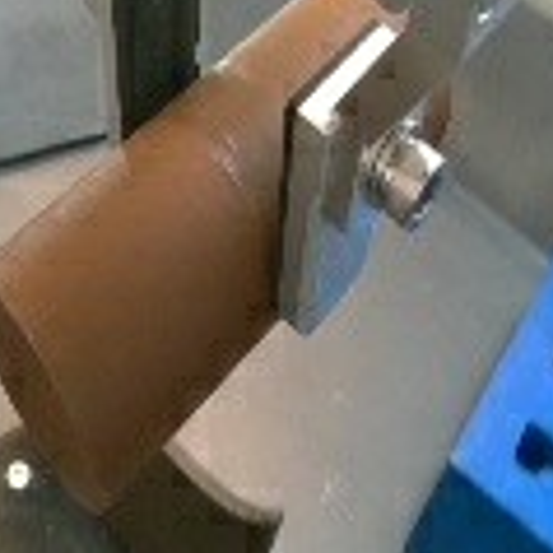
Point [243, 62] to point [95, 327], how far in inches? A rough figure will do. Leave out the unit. 2
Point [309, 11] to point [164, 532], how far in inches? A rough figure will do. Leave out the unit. 7
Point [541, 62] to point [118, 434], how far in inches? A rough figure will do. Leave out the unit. 21
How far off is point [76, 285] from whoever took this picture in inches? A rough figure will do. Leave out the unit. 5
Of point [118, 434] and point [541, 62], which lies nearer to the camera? point [118, 434]
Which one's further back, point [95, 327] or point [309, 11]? point [309, 11]
